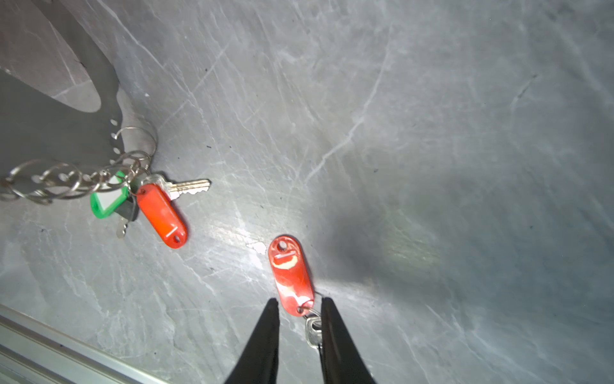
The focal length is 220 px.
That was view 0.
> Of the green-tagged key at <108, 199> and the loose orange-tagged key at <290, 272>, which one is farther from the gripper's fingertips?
The green-tagged key
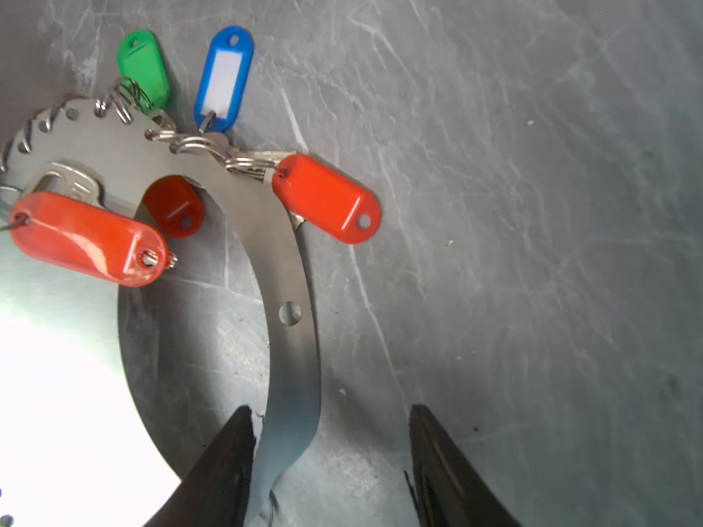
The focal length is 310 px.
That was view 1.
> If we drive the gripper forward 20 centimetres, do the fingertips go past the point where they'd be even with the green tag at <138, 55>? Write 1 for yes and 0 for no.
1
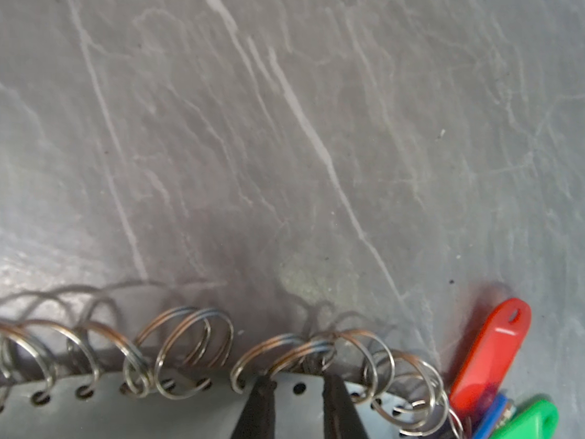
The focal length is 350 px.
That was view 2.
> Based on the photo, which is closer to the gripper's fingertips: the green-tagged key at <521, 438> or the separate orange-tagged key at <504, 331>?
The separate orange-tagged key
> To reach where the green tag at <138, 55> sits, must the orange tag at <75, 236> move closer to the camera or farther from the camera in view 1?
Farther
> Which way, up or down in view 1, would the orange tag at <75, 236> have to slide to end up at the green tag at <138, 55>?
Up
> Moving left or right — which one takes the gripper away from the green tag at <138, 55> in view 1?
Right
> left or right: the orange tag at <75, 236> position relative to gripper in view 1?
Left
